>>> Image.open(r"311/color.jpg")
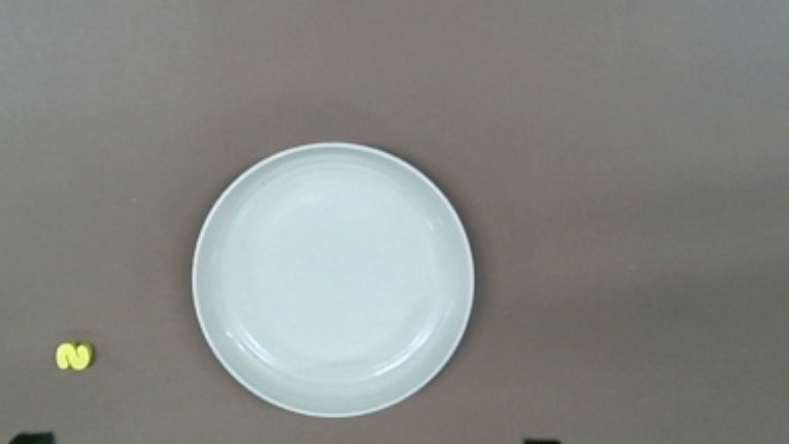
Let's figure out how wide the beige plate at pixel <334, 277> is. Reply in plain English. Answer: 20.0 cm
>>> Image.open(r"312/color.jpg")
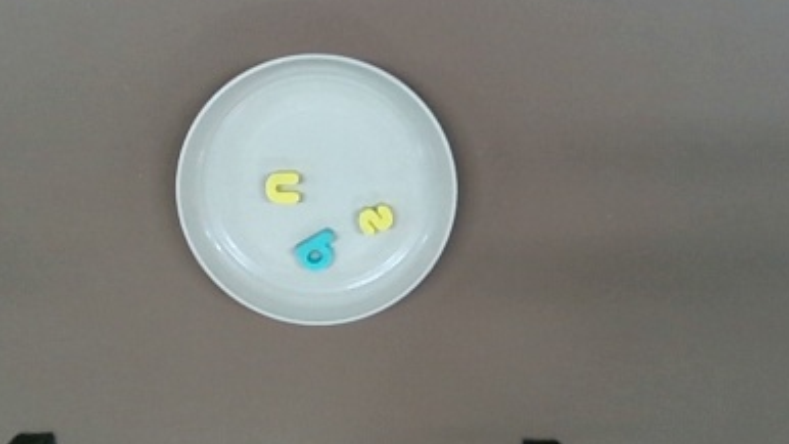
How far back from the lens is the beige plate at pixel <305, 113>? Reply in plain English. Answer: Looks like 56.6 cm.
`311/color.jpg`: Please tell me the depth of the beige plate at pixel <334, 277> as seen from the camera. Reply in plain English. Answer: I'd estimate 57.6 cm.
